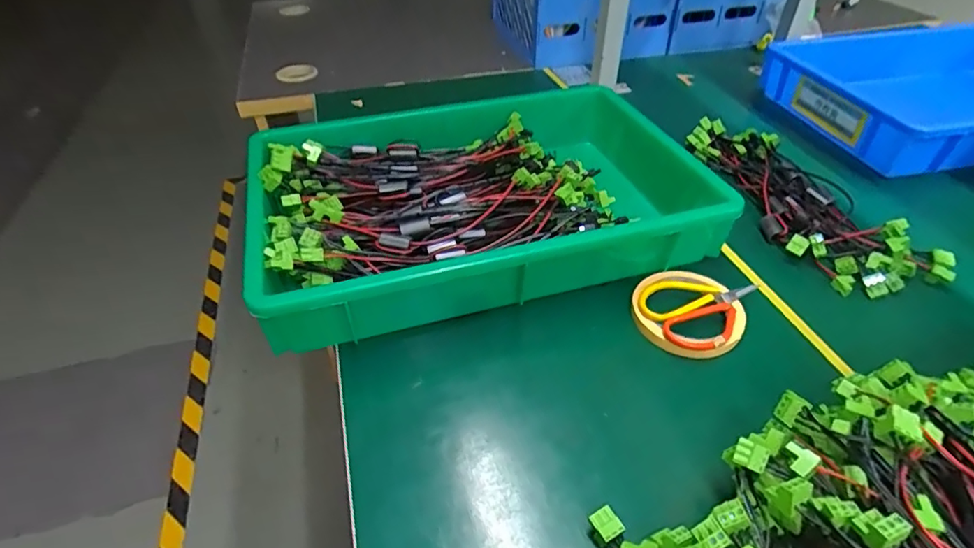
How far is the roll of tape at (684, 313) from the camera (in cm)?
47.4
